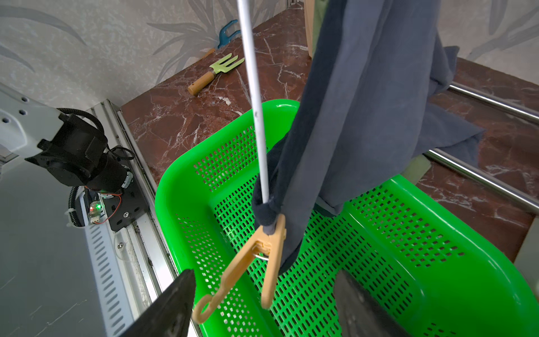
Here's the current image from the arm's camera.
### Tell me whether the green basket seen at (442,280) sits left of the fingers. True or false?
false

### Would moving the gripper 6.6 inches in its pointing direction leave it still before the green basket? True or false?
false

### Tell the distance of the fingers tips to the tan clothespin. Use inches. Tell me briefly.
Distance is 1.2 inches.

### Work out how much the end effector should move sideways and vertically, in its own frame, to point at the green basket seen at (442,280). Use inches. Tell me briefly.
Move 8.1 inches right and 4.6 inches down.

